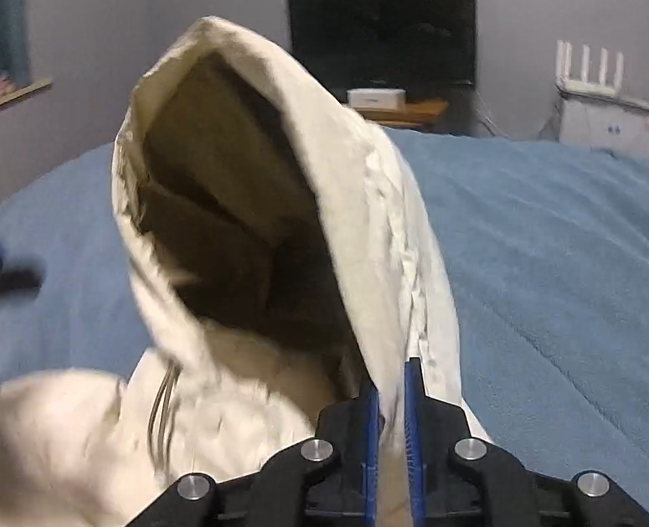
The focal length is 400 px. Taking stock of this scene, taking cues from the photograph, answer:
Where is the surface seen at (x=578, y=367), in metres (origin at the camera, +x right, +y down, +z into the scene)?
(0.182, 0.077, 0.238)

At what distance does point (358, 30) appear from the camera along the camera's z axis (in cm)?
127.8

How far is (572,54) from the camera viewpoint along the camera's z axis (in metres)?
1.051

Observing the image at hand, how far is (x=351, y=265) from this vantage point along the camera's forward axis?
11.8 cm

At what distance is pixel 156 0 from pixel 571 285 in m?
2.284

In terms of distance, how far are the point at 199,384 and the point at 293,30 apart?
4.954 ft

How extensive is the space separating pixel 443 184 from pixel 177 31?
187.6cm

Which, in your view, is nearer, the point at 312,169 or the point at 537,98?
the point at 312,169

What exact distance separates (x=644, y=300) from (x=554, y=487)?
0.310 metres

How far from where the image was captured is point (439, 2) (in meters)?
1.120

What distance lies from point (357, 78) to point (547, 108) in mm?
716

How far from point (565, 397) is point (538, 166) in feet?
1.420

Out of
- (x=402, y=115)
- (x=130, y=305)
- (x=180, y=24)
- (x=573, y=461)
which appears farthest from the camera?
(x=180, y=24)

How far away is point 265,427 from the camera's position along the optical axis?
19.6cm

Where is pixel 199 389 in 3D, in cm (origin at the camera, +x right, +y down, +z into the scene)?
(-7.4, 7.1, 21.4)

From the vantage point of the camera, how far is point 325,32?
1.325m

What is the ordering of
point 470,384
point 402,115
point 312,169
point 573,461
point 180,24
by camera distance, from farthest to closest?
point 180,24, point 402,115, point 470,384, point 573,461, point 312,169

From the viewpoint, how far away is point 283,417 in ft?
0.646

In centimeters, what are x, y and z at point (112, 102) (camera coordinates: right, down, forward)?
(-113.8, -82.6, 173.3)

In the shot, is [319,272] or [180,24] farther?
[180,24]

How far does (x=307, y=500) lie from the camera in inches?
2.67

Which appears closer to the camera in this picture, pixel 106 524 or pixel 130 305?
pixel 106 524

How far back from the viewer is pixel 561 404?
219 millimetres
